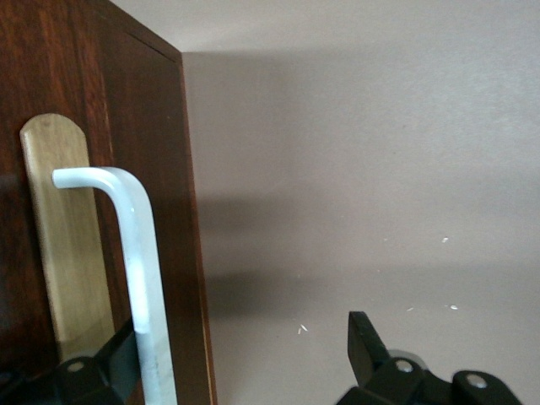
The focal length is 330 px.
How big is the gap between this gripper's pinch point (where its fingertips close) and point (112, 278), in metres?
0.073

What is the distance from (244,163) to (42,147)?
0.527ft

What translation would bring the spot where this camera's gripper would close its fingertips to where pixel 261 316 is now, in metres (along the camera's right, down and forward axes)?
(0.001, 0.035, 0.124)

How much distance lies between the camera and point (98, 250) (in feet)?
0.475

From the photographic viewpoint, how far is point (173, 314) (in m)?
0.230

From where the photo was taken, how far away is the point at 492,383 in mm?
94

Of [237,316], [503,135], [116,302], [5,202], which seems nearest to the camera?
[5,202]

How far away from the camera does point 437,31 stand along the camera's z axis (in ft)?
0.758

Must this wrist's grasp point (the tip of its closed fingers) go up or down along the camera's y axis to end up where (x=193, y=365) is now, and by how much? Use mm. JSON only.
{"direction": "down", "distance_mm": 65}

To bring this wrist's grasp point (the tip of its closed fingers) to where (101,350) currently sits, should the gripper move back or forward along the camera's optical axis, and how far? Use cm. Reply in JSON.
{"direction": "back", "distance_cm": 4.8}

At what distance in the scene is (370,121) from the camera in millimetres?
248

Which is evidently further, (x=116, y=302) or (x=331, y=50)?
(x=331, y=50)

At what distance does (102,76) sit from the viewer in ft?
0.548

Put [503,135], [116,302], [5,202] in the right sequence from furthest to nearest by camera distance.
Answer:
1. [503,135]
2. [116,302]
3. [5,202]

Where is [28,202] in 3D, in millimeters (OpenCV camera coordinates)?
(-91, -2, 120)

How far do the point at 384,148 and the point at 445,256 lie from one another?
0.319 ft

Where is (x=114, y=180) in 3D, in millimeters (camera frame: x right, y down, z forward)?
(-58, -10, 119)

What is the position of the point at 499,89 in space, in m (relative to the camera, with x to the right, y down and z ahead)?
(0.161, -0.082, 0.229)

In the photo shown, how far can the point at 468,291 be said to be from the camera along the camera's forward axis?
25.3 centimetres

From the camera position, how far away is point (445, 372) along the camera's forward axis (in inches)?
10.45

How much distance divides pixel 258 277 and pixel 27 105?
20.6 cm

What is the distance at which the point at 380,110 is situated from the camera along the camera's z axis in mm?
246

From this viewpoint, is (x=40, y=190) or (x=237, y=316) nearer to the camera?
(x=40, y=190)

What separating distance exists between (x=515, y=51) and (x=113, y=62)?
260 millimetres

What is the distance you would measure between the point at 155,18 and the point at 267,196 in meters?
0.171

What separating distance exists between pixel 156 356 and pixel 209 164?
17.9 centimetres

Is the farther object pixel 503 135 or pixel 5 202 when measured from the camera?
pixel 503 135
